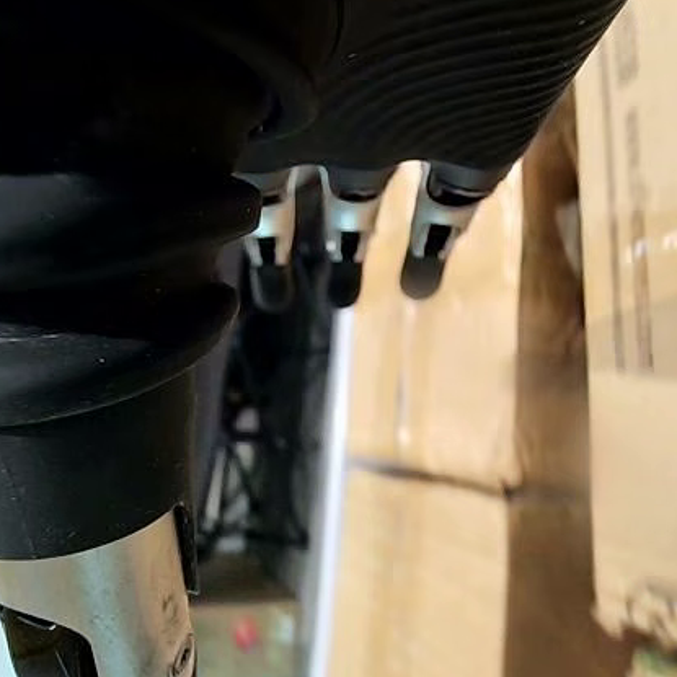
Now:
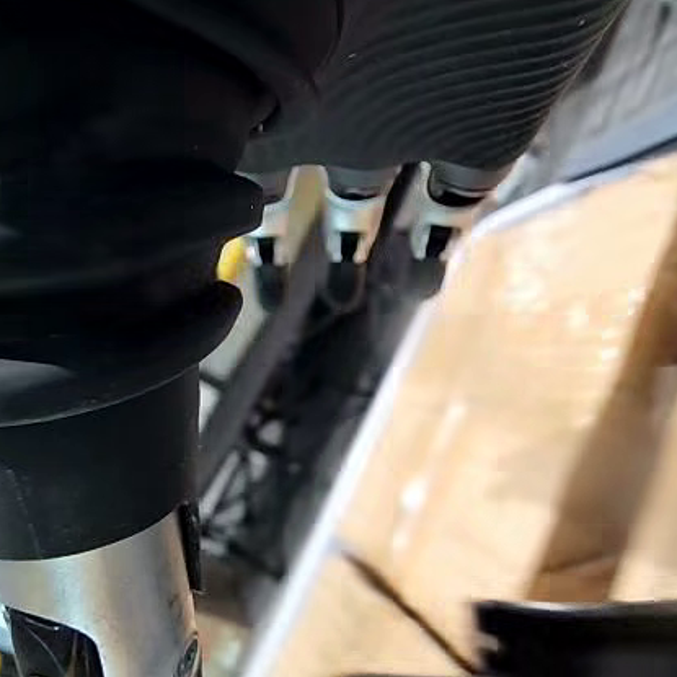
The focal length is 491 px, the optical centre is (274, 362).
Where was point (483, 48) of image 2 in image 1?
on the gripper
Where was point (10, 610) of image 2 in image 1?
on the gripper
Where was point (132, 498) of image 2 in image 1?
on the gripper
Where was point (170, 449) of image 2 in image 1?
on the gripper
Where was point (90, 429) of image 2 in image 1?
on the gripper
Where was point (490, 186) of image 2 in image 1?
on the gripper
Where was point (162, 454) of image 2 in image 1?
on the gripper
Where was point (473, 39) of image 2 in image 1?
on the gripper
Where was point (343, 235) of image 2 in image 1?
on the gripper
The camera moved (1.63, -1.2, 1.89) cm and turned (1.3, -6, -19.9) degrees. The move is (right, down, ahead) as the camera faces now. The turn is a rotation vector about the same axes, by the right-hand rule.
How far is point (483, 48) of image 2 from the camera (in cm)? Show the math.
Match in image 1: it moves with the camera, so can't triangulate
Depth: about 6.5 cm
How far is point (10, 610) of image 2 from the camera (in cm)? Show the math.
Match in image 1: it moves with the camera, so can't triangulate
Depth: about 7.2 cm
